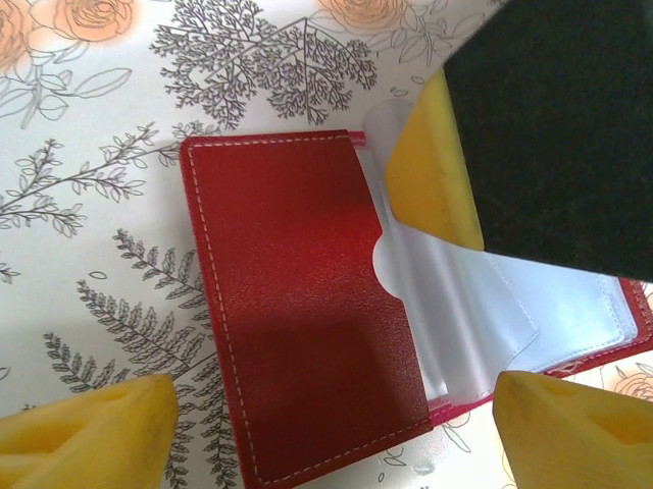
**Question:** From where this photo was taken, how far away is the point at (443,101) in cm? Reply in plain English.
**Answer:** That's 7.4 cm.

**Question:** If I'm looking through this camera, how far away is the holder at pixel (296,306) in cm? Reply in plain English.
**Answer:** 12.2 cm from the camera.

**Question:** Could you estimate how far the point at (600,338) is from the camera in cm? Reply in plain English.
**Answer:** Depth: 14.5 cm.

**Question:** What's the difference between how far the point at (115,113) is and how far the point at (252,471) is from the camera in cm? Reply in plain English.
**Answer:** Roughly 3.1 cm.

**Question:** What distance is the point at (544,127) from the camera at in cm? Reply in plain English.
**Answer:** Approximately 6.4 cm.

**Question:** Estimate how far from the lens the point at (629,163) is. Answer in cm. Reply in plain English.
**Answer:** That's 5.7 cm.

